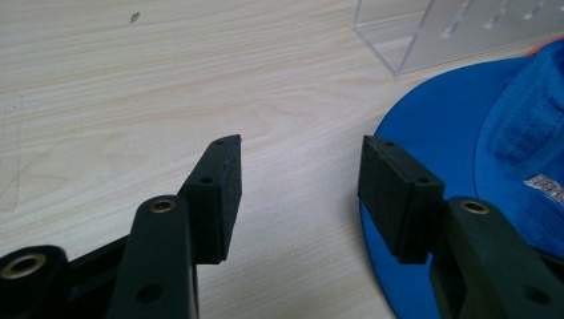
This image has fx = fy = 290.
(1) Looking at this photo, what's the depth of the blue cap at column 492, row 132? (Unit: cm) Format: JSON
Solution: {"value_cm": 15.7}
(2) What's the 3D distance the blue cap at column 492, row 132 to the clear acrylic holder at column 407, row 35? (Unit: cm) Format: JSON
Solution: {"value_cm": 12.1}
